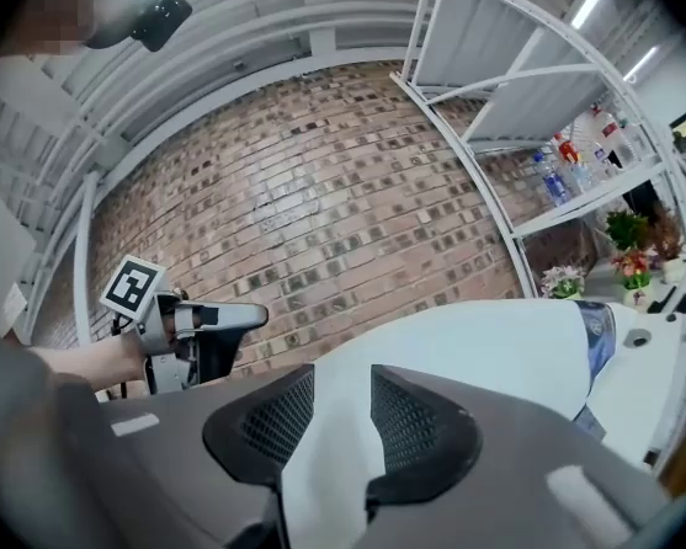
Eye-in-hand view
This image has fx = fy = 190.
Find the distance between the point at 212,206 and the camera. In cm, please.
about 67.5 centimeters

Where along the depth axis is the point at 421,229, counting from the camera, in cm?
about 64.0 centimeters

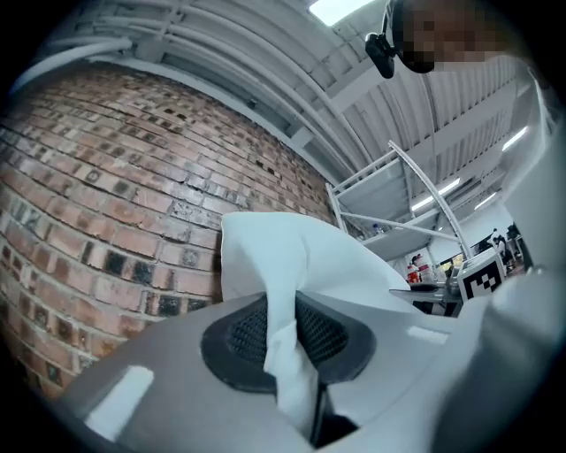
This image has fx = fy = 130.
Find the distance between the point at 170,293 and the camera. In cm, please.
about 22.3 centimeters

Where along the depth axis is the point at 393,180, counting from the camera, in cm?
about 81.2 centimeters

